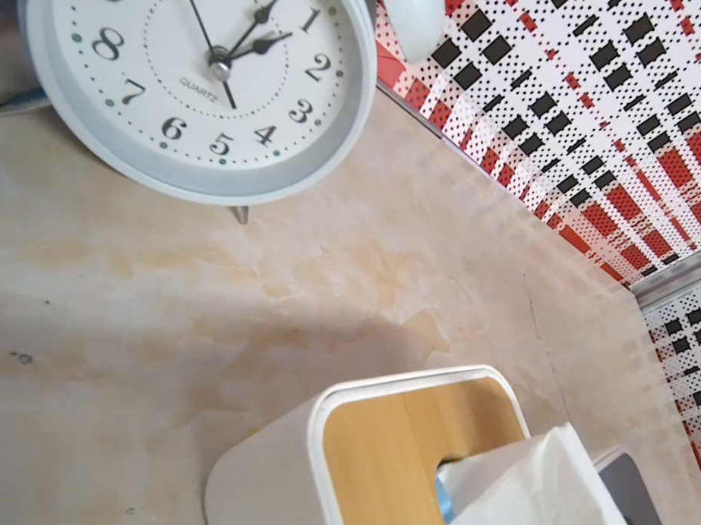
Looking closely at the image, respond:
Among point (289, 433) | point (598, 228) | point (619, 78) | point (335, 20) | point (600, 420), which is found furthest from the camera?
point (598, 228)

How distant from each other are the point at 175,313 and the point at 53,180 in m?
0.057

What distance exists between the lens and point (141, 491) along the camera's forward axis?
0.167 m

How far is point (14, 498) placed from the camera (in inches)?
5.82

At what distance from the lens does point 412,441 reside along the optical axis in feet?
0.555

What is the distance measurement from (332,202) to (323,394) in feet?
0.561

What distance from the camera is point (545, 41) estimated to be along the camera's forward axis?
46.5cm

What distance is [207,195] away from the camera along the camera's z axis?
0.704ft

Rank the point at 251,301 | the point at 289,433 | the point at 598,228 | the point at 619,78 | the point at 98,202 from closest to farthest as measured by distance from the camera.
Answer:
the point at 289,433
the point at 98,202
the point at 251,301
the point at 619,78
the point at 598,228

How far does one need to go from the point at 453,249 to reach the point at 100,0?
26.5cm

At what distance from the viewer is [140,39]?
18.4cm

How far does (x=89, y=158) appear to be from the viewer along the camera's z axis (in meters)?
0.216

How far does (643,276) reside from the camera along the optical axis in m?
0.737

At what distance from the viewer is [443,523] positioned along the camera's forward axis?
0.163 m

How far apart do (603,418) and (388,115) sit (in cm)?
31.5

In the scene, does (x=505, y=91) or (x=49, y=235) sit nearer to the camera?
(x=49, y=235)

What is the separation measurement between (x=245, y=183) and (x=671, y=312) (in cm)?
74.8

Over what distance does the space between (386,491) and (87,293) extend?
117 millimetres

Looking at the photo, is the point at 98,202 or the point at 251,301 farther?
the point at 251,301

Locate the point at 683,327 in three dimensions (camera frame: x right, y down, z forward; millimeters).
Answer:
(510, 91, 707)

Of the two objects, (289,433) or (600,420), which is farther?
(600,420)

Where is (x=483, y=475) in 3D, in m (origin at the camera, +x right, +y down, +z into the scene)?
(0.048, 0.072, 0.171)

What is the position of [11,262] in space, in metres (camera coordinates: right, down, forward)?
(-0.102, 0.002, 0.179)
